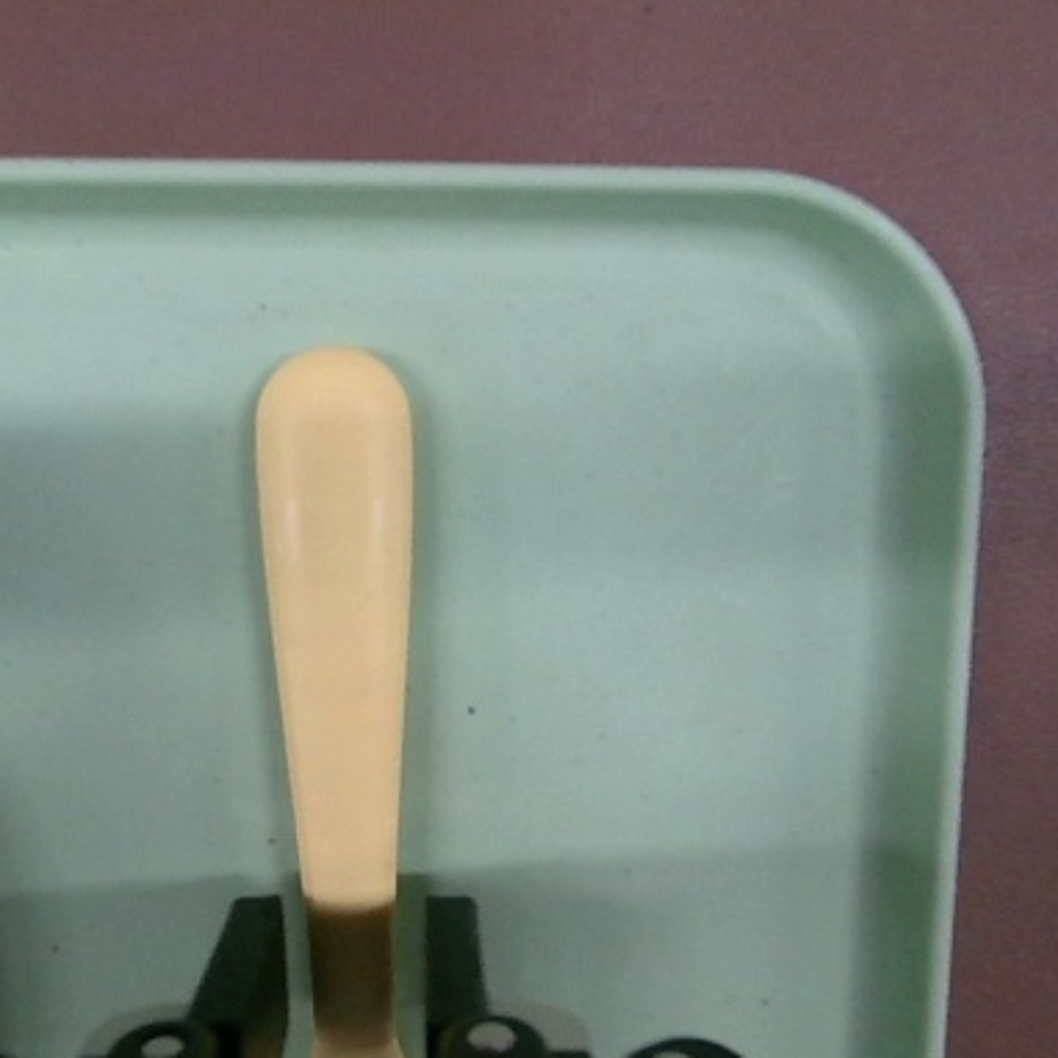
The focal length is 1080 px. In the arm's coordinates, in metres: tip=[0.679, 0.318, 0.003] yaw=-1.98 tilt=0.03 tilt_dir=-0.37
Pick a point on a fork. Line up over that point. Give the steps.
Fork: at (336, 619)
Going straight down, the gripper lands at: (354, 956)
Gap right in the image ≈ -0.001 m
Gap up in the image ≈ 0.054 m
Image right, in the arm's axes = (cos(yaw), sin(yaw)) = (cos(-1.98), sin(-1.98)) = (-0.398, -0.917)
Image up, in the arm's axes = (-sin(yaw), cos(yaw)) = (0.917, -0.398)
Move = gap right × image right + gap up × image up = -0.001 × (-0.398, -0.917) + 0.054 × (0.917, -0.398) = (0.050, -0.021) m
New position = tip + move = (0.679, 0.318) + (0.050, -0.021) = (0.729, 0.297) m
Length of the move = √(0.050² + (-0.021)²) = 0.054 m
Lined up before moving (within 0.02 m)? 0.054 ≥ 0.02, so no
